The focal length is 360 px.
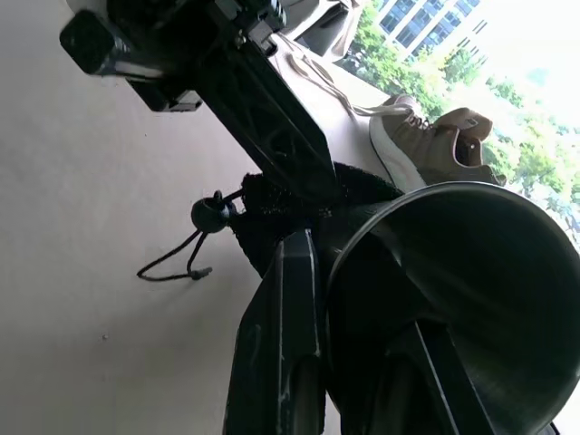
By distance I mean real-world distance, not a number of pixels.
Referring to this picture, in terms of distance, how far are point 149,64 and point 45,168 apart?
0.470ft

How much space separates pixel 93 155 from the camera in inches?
9.43

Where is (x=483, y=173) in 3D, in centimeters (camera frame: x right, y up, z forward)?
(23.4, 5.2, 42.0)

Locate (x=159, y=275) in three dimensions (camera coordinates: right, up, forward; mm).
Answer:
(-75, -34, 213)

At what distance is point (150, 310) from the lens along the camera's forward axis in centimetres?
19.7

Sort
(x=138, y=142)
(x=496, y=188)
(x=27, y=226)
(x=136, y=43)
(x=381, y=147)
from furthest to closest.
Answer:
1. (x=381, y=147)
2. (x=138, y=142)
3. (x=27, y=226)
4. (x=136, y=43)
5. (x=496, y=188)

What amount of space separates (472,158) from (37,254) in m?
0.475

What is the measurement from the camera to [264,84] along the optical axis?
0.125 metres

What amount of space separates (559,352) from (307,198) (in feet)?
0.276

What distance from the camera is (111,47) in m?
0.097

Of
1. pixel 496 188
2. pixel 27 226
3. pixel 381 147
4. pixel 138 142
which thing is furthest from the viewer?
pixel 381 147

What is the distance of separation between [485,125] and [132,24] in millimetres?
488

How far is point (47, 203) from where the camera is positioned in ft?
0.660

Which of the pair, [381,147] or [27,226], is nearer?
[27,226]

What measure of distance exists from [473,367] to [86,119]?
272 mm

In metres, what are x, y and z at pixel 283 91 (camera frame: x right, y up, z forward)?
(-0.001, 0.044, 0.125)

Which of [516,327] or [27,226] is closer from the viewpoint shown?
[516,327]

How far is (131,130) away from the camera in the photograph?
27.1cm

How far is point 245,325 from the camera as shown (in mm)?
63

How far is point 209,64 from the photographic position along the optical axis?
0.127 meters

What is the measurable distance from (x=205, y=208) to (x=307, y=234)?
0.338 feet

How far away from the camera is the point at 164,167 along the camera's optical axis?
26.8 centimetres
